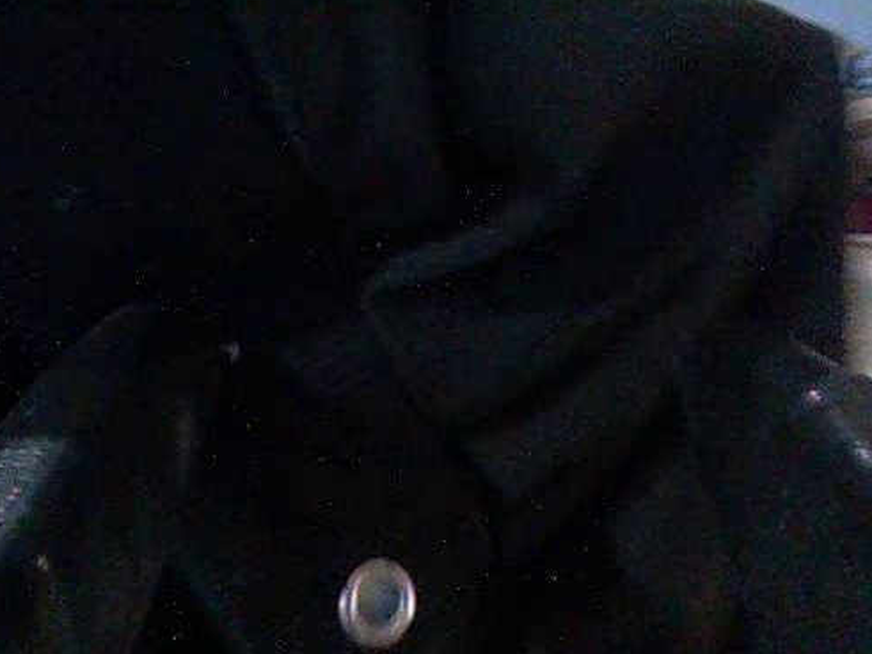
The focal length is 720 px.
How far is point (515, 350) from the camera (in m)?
0.099
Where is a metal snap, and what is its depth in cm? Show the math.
Position in the image: (375, 598)
Edge pixels: (377, 558), (377, 649)
Span in pixels = 649 − 558 = 91 px
Real span ≈ 1.2 cm
Distance from the camera = focal length × real span ÷ span in pixels = 720 × 1.2 ÷ 91 = 9.5 cm
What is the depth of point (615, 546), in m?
0.105
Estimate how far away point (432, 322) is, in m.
0.098
